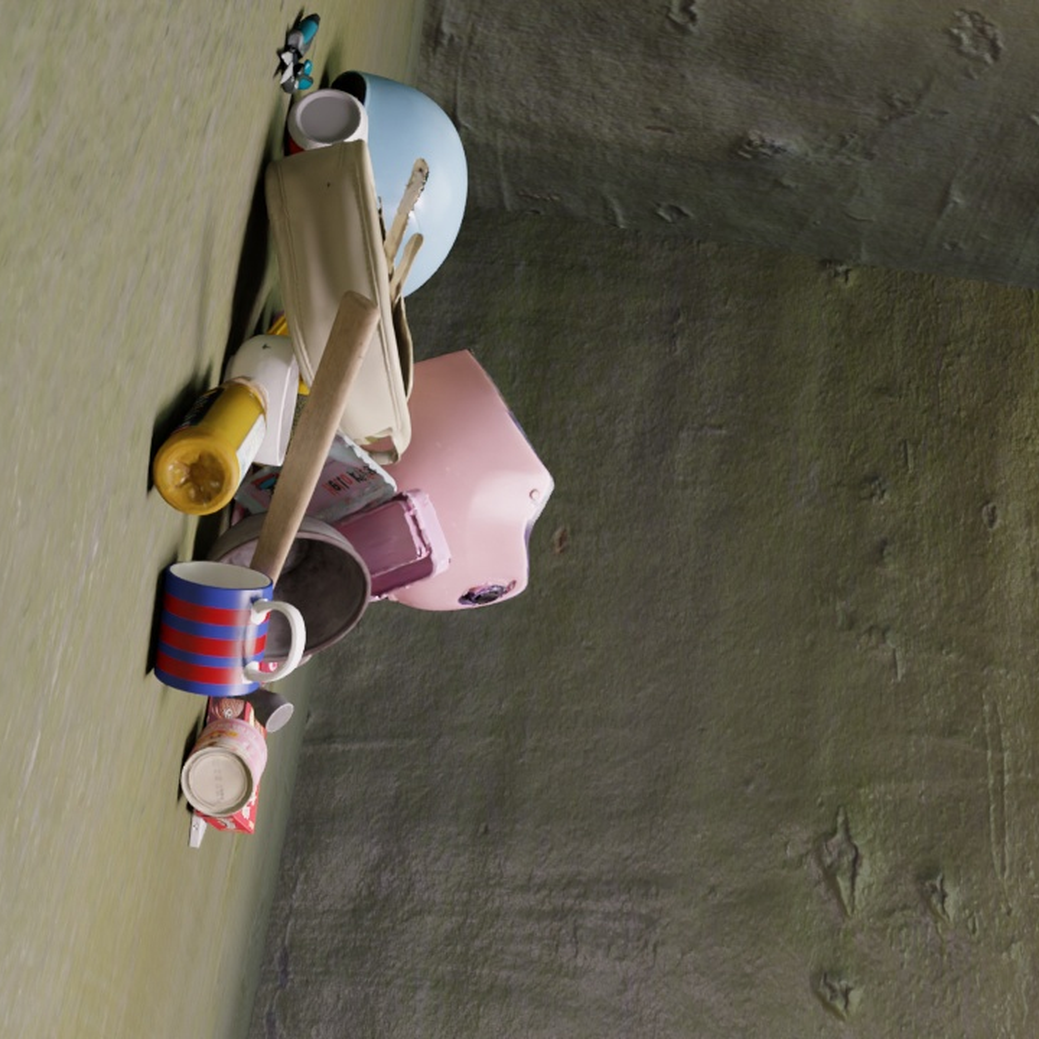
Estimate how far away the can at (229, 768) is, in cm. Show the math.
Edges: (223, 720), (223, 817)
True size ≈ 8.7 cm
Size in pixels = 817 − 720 = 97 px
Focal length ≈ 1320 px
Distance from the camera = focal length × true size ÷ size in pixels = 1320 × 8.7 ÷ 97 = 118.4 cm
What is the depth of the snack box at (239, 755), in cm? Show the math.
Edges: (235, 699), (227, 830)
True size ≈ 13.0 cm
Size in pixels = √((235 − 227)² + (830 − 699)²) = 131 px
Distance from the camera = focal length × true size ÷ size in pixels = 1320 × 13.0 ÷ 131 = 131.0 cm
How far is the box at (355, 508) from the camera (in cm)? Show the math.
Edges: (263, 468), (428, 579)
True size ≈ 16.9 cm
Size in pixels = √((428 − 263)² + (579 − 468)²) = 199 px
Distance from the camera = focal length × true size ÷ size in pixels = 1320 × 16.9 ÷ 199 = 112.1 cm
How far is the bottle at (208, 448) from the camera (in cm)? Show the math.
Edges: (253, 387), (172, 508)
True size ≈ 9.7 cm
Size in pixels = √((253 − 172)² + (508 − 387)²) = 146 px
Distance from the camera = focal length × true size ÷ size in pixels = 1320 × 9.7 ÷ 146 = 87.7 cm
